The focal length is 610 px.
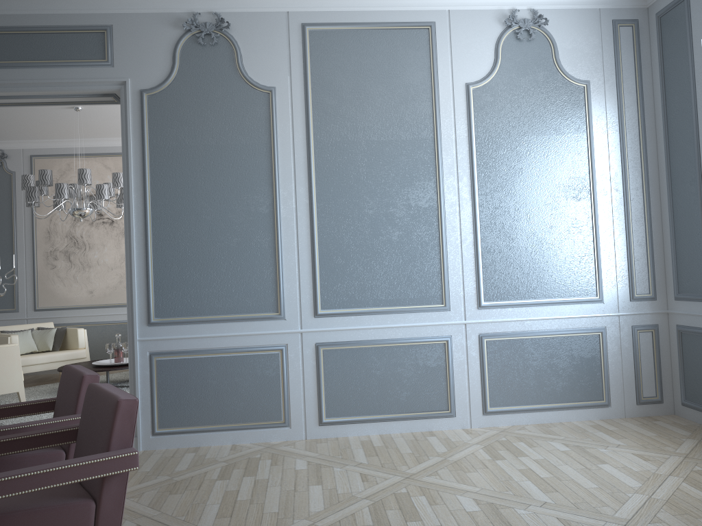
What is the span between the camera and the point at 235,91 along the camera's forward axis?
12.3 ft

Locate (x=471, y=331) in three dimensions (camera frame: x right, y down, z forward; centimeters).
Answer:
(76, 50, 382)

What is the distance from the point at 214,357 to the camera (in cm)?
369

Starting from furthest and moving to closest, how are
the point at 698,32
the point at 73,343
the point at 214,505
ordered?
1. the point at 73,343
2. the point at 698,32
3. the point at 214,505

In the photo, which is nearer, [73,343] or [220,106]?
[220,106]

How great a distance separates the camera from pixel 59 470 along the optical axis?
1788 mm

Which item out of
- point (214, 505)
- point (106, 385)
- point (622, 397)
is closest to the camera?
point (106, 385)

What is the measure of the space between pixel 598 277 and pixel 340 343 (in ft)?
5.59

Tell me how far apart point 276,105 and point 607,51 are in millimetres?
2181

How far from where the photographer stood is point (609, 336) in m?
3.89

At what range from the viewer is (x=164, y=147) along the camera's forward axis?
12.2 feet

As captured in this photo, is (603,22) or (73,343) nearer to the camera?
(603,22)

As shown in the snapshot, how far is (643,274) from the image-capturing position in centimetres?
393

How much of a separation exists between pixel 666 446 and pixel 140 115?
3.53 meters

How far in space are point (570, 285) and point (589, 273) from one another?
151 mm

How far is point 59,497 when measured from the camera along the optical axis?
1.89 meters

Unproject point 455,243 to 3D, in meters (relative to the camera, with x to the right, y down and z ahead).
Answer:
(0.66, -0.06, 3.84)

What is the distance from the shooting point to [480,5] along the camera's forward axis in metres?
3.91

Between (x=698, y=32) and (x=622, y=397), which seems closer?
(x=698, y=32)

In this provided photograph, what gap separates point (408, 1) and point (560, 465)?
2.86m

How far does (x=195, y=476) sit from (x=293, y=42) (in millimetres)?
2596

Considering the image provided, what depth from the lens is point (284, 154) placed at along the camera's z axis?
377 centimetres

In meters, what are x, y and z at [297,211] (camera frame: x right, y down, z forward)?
(-0.33, -0.25, 3.76)
